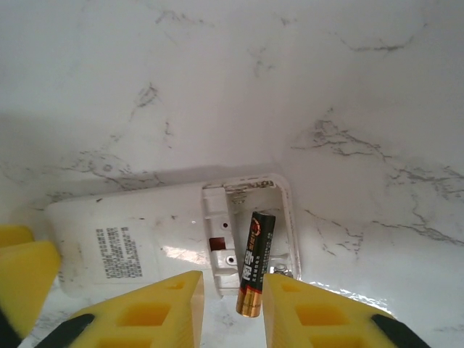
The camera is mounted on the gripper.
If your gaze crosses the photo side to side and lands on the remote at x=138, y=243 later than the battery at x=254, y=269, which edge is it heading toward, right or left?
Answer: left
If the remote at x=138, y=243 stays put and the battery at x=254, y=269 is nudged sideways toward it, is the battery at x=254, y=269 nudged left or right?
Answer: left
